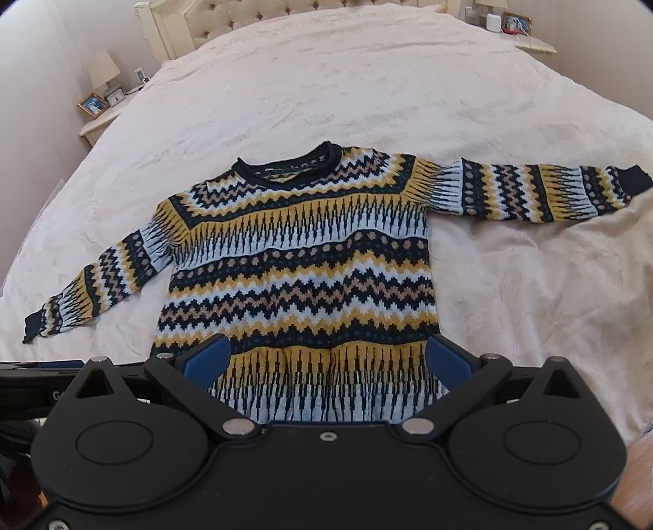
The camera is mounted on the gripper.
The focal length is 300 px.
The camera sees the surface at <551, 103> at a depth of 20.0 in.
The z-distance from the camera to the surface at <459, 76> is 25.2 in.
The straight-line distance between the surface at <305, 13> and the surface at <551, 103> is 49.1 in.
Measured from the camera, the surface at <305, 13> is 43.8 in away.
